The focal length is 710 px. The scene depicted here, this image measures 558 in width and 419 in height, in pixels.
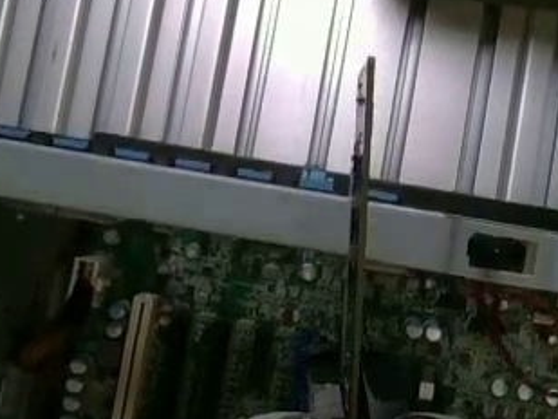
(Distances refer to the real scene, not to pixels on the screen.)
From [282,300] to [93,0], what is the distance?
0.620 ft

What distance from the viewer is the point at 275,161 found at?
0.370m

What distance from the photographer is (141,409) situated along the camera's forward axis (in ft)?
1.168

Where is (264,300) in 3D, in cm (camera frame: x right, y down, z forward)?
(-0.7, 4.5, 35.8)

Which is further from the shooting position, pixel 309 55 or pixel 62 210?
pixel 309 55

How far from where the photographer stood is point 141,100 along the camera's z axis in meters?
0.375

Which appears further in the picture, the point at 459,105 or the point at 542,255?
the point at 459,105

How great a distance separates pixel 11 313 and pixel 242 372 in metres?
0.116

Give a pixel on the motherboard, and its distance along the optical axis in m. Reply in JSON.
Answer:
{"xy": [255, 344], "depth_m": 0.355}

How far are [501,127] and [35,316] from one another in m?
0.249

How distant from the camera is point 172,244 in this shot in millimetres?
361

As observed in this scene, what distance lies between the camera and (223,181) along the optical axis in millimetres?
207

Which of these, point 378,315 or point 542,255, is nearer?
point 542,255

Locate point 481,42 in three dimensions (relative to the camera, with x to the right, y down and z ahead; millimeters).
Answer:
(108, -89, 372)

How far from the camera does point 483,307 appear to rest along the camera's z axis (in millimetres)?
351

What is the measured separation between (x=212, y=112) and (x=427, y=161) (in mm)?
116

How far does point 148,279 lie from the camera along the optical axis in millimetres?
361

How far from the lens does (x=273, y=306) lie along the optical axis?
14.10 inches

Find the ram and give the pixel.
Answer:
(363, 251)
